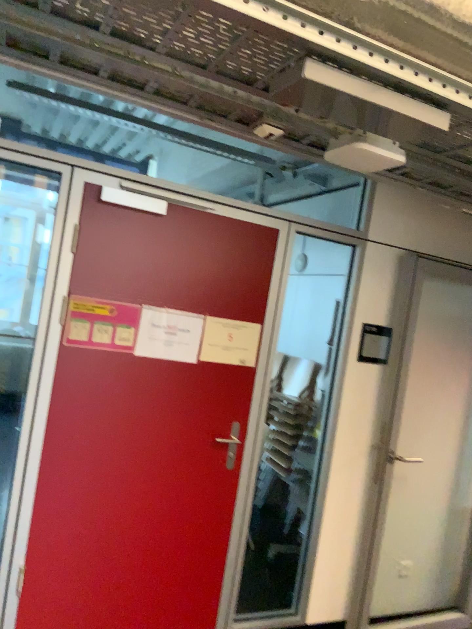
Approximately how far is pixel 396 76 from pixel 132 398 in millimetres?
1634

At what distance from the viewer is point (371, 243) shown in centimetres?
280

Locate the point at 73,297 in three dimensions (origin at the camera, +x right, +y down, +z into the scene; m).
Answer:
(-0.67, -0.04, 2.19)

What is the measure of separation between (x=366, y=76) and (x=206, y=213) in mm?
1188

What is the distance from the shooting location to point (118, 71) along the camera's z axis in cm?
156

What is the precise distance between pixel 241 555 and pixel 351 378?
1.04 m

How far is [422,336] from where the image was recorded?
2.99m

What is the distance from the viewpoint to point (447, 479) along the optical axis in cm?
310

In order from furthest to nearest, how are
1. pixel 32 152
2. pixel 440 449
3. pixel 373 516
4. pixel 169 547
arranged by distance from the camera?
pixel 440 449, pixel 373 516, pixel 169 547, pixel 32 152

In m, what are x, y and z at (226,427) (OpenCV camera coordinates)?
(-0.04, 0.57, 2.51)

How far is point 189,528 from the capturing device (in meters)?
2.46

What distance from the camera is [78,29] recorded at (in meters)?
1.36

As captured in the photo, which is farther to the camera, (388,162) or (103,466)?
(103,466)

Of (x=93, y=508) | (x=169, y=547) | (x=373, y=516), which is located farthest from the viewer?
(x=373, y=516)

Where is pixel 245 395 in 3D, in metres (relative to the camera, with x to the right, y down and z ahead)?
(0.05, 0.43, 2.55)

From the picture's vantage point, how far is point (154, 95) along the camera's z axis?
173 centimetres

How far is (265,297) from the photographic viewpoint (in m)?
2.55

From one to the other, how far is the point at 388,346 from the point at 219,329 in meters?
0.96

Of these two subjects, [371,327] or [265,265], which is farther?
[371,327]

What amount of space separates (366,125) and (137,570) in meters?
2.08

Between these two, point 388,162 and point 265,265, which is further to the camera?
point 265,265

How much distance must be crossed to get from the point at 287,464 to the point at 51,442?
2631 millimetres

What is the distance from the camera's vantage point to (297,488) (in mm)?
4191
